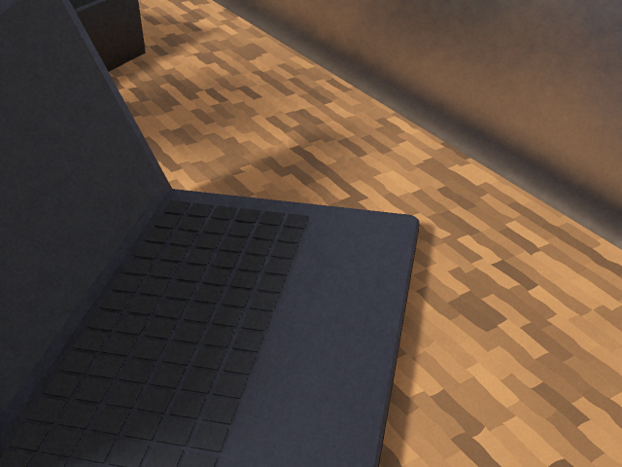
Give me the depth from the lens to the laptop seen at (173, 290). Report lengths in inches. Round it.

approximately 20 inches

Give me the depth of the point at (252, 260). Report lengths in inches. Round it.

approximately 21 inches

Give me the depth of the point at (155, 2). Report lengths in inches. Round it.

approximately 40 inches

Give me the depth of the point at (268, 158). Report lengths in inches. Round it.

approximately 27 inches

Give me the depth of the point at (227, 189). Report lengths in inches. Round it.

approximately 25 inches

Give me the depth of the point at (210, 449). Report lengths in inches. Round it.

approximately 16 inches

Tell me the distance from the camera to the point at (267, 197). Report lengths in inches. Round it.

approximately 25 inches

